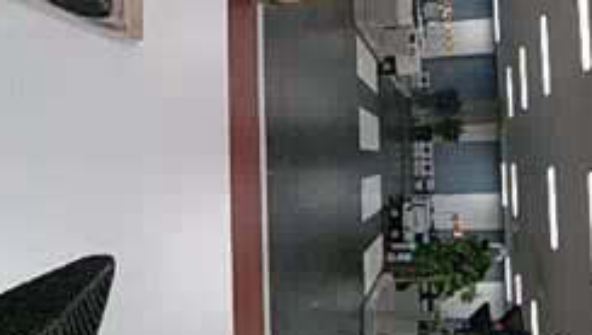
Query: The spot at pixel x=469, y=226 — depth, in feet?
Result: 36 feet
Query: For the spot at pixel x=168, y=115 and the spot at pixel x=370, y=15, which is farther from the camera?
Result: the spot at pixel x=370, y=15
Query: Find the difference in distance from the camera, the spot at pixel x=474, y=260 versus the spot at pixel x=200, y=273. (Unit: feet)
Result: 29 feet
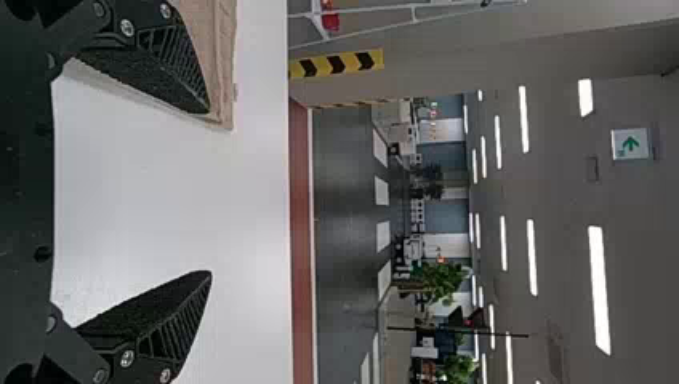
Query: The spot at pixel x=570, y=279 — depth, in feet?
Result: 14 feet
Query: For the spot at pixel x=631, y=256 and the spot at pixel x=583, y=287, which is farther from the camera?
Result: the spot at pixel x=583, y=287
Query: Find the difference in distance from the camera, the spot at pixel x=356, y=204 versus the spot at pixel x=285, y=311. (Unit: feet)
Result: 15 feet
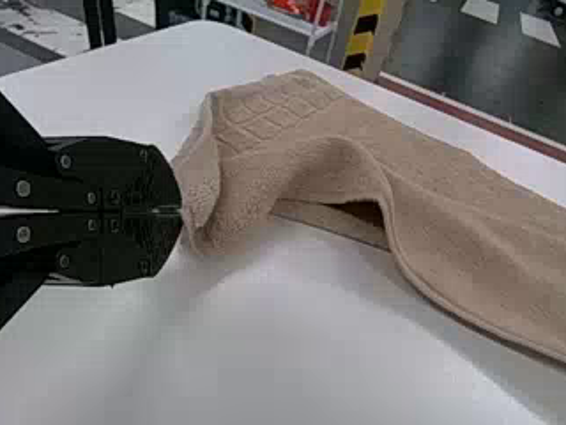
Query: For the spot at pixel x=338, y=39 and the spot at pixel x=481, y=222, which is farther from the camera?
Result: the spot at pixel x=338, y=39
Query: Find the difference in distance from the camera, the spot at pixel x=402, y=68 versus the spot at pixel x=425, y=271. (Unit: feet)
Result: 9 feet
